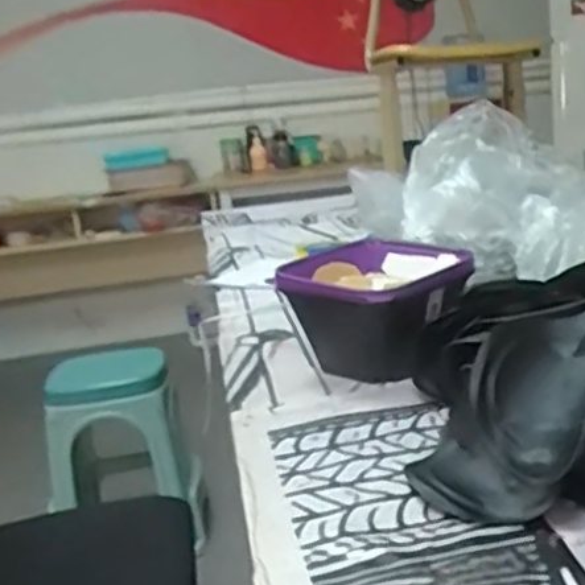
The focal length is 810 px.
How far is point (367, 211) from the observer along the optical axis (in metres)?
1.398

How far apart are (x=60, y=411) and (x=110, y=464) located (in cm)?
44.7

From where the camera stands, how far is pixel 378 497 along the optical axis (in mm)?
630

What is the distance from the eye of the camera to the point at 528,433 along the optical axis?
539 mm

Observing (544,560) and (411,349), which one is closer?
(544,560)

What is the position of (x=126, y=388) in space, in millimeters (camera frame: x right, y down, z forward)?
(-421, 247, 2112)

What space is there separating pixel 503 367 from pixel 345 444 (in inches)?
8.58

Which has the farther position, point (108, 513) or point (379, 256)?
point (108, 513)

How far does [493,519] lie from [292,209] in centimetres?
194.8

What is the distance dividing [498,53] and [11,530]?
137.4 cm

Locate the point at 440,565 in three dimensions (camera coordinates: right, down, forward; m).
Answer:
(0.098, 0.182, 0.528)

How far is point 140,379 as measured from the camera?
6.943 feet

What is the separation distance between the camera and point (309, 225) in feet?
7.256

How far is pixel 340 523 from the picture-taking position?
59.5cm

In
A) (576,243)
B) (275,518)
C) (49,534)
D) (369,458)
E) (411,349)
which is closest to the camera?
(275,518)

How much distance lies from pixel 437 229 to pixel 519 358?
76.2cm

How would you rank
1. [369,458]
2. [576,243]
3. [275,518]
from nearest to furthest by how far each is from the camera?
1. [275,518]
2. [369,458]
3. [576,243]

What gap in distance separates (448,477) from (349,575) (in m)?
0.145

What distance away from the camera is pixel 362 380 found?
2.996ft

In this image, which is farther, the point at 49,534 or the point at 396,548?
the point at 49,534

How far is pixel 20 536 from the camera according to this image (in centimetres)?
137.9

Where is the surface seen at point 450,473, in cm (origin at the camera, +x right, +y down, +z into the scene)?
(12.8, 14.6, 64.1)

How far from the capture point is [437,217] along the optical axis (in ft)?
4.328
